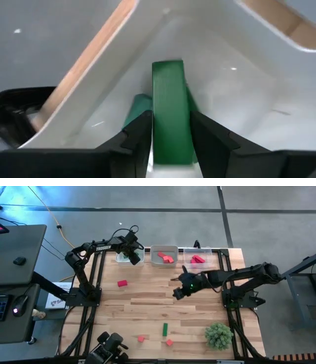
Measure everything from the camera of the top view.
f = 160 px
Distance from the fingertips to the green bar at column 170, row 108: 10 mm.
